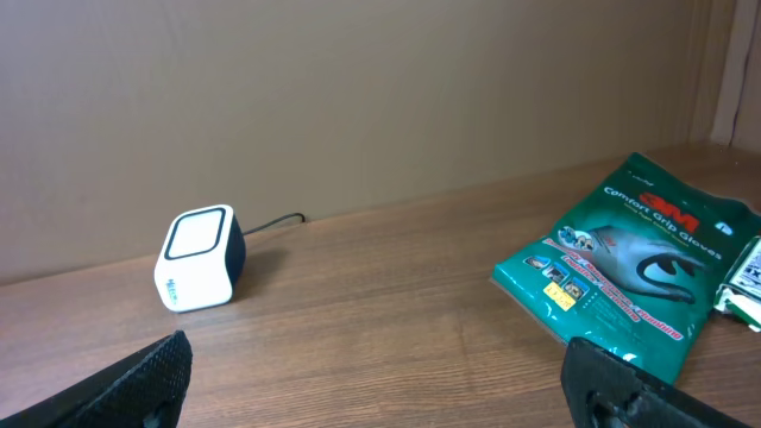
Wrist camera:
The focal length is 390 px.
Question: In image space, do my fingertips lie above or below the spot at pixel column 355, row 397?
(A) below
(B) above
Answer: B

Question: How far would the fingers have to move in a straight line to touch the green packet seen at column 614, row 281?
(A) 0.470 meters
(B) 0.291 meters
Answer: B

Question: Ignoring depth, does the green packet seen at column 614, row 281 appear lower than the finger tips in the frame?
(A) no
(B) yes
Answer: A

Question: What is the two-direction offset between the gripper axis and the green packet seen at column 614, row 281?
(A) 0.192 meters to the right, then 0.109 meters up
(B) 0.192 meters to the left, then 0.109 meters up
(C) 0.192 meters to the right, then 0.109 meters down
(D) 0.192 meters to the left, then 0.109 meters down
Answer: C

